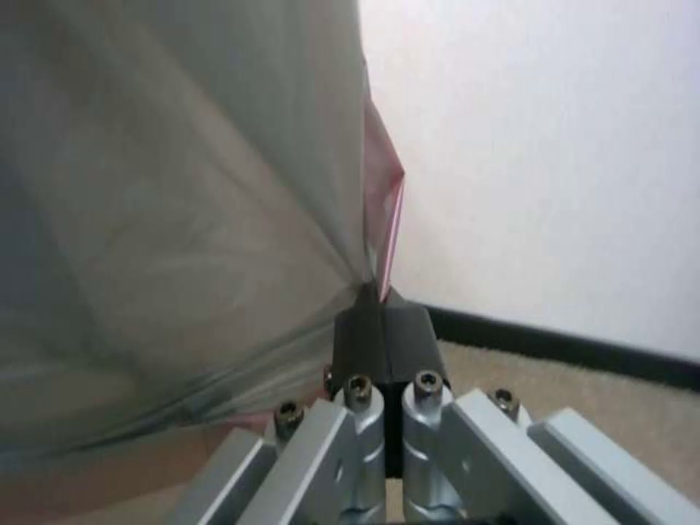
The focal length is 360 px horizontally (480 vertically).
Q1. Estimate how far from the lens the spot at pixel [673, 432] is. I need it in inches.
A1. 24.7

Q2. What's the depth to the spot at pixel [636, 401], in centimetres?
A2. 66.6

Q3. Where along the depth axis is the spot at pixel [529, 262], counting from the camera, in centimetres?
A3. 64.0

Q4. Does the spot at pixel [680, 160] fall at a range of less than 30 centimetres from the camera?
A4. No

